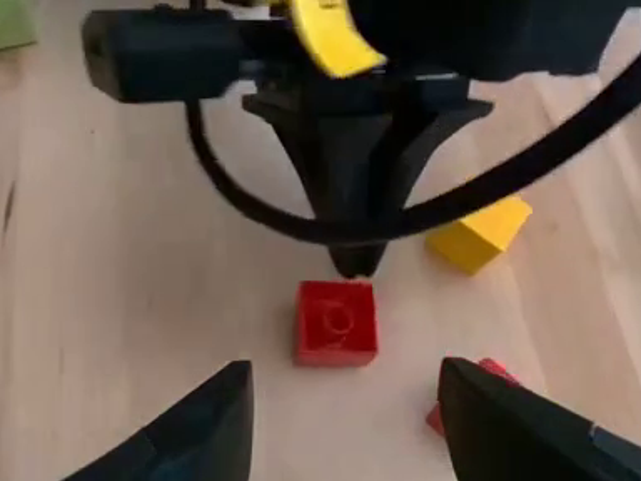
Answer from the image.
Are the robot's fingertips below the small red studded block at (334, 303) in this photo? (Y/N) Y.
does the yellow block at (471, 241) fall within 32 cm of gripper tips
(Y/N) Y
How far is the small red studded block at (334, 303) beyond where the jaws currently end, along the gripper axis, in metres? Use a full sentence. The approach depth from the fingertips to the small red studded block at (334, 303) is about 0.120 m.
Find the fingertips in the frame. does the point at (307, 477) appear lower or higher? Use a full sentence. In the frame, the point at (307, 477) appears lower than the fingertips.
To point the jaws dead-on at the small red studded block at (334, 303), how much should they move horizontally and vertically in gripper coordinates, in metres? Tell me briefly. It's 0.008 m right and 0.026 m down.
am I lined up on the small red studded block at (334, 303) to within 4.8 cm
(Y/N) Y
